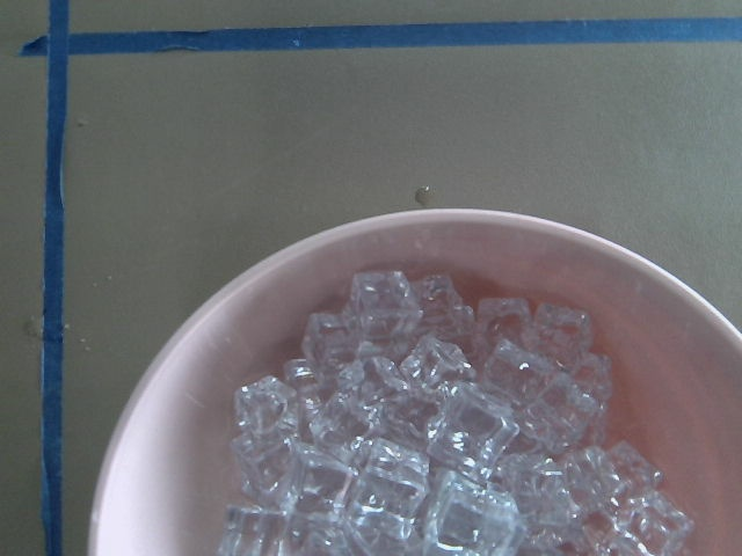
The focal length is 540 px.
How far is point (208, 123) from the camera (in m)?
0.25
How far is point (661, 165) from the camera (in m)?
0.24
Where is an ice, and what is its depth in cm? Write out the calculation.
Position in the image: (472, 429)
Edge pixels: (450, 466), (493, 397)
Span in the image = √((493 − 450)² + (466 − 397)²) = 81 px
Real span ≈ 3.0 cm
Depth = focal length × real span / span in the image = 540 × 3.0 / 81 = 20.0 cm
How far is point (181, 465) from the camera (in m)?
0.18
